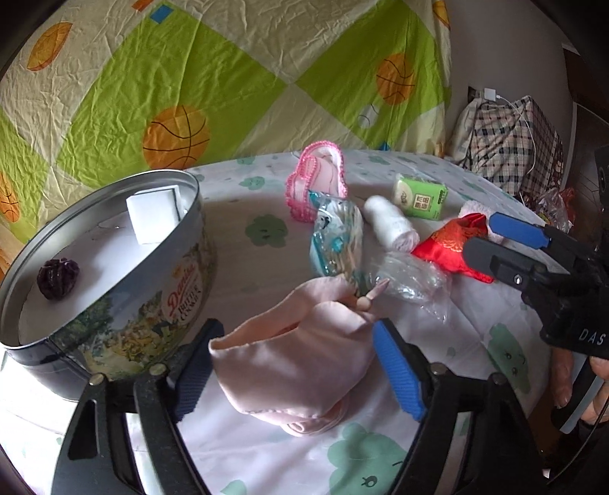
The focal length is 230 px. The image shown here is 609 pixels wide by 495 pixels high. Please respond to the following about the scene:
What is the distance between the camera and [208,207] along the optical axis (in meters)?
0.30

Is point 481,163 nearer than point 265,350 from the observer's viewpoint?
No

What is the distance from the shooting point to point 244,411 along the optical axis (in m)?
0.09

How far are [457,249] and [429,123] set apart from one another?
57.8 cm

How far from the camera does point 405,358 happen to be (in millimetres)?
78

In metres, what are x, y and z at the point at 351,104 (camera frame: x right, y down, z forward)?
(0.132, -0.380, 0.466)

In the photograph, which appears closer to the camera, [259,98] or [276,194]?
[276,194]

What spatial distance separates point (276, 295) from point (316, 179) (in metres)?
0.13

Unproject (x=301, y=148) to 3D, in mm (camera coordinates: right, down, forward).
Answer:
(9, -268, 511)

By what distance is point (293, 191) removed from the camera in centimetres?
24.3

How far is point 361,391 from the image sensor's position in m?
0.11

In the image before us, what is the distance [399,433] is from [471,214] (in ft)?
0.77

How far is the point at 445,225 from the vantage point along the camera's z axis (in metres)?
0.19

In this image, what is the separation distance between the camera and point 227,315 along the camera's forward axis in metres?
0.16

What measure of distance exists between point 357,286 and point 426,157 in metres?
0.61

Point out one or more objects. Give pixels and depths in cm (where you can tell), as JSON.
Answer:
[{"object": "plaid bag", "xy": [510, 145]}, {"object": "white sponge", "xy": [154, 217], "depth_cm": 20.0}, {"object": "round cookie tin", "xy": [126, 282], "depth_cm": 9.1}, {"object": "dark scrunchie", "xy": [57, 272]}, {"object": "pale pink cloth pouch", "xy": [293, 358], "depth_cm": 9.5}]

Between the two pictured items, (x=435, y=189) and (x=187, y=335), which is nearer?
(x=187, y=335)

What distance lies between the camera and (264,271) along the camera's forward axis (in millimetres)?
195
